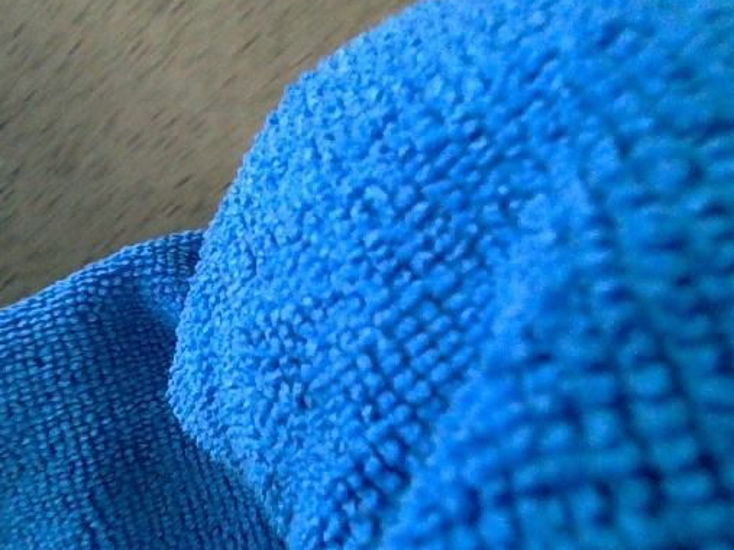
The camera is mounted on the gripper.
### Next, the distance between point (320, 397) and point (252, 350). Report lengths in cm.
about 1.2 cm

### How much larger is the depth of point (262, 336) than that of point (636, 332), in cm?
about 2.3 cm

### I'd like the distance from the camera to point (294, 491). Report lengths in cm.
about 6.4 cm

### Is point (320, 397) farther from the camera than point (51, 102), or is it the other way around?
point (51, 102)

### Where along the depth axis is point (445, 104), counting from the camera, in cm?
about 6.1 cm

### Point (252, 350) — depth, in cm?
about 6.9 cm

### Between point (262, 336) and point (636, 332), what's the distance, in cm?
about 4.0 cm

